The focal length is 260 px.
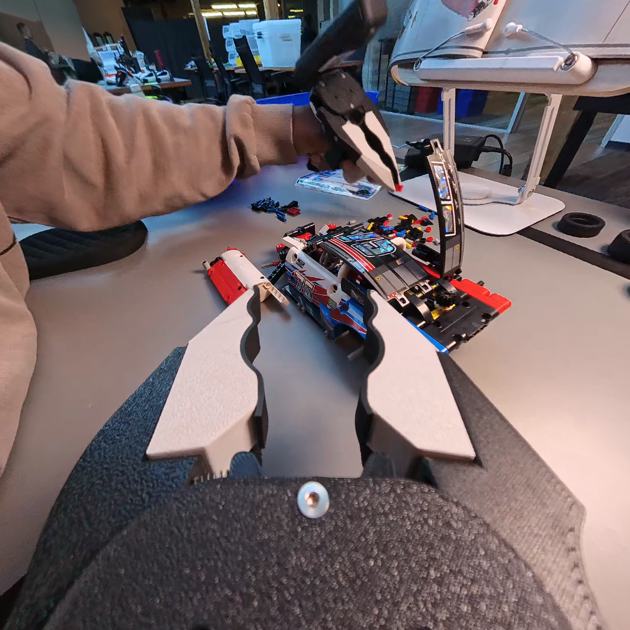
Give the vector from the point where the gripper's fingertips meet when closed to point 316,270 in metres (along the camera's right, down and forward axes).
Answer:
(0.002, -0.026, 0.089)

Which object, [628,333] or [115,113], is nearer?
[628,333]

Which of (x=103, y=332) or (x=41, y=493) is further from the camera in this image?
(x=103, y=332)

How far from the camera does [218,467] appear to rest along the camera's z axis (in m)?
0.065

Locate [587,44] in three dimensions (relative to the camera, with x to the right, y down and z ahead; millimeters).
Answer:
(243, -240, 235)

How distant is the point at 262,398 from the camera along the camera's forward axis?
0.253 feet

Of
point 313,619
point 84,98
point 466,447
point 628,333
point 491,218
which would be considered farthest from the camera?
point 491,218

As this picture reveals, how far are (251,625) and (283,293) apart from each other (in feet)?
0.886

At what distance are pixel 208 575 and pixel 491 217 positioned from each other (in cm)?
46.5

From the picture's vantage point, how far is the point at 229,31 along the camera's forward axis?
4.153 meters

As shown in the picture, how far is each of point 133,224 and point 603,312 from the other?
58.8 cm

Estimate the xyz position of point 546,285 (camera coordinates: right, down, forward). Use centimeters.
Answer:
(23.7, -3.0, 27.1)

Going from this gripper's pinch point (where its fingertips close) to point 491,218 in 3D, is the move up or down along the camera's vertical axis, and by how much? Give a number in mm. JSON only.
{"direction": "up", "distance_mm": 123}

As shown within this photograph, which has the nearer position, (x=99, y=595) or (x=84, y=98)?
(x=99, y=595)

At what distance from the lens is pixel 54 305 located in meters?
0.307

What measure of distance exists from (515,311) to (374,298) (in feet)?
0.679

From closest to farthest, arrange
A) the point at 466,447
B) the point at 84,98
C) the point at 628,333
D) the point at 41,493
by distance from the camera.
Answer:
1. the point at 466,447
2. the point at 41,493
3. the point at 628,333
4. the point at 84,98

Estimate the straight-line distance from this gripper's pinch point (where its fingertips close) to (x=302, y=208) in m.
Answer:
0.342

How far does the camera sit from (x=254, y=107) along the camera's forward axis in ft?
1.171

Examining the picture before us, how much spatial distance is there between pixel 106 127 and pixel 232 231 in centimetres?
17.7

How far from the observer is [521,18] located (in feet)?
0.894

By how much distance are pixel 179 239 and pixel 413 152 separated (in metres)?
0.489

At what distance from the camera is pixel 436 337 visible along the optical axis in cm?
17.6

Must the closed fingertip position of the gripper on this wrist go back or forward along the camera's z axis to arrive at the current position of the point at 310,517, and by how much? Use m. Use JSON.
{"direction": "back", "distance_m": 0.105}

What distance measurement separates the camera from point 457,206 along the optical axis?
18.2 centimetres

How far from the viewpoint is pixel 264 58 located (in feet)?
12.026

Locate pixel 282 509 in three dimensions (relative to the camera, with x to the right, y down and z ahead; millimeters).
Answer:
(-6, 35, 48)
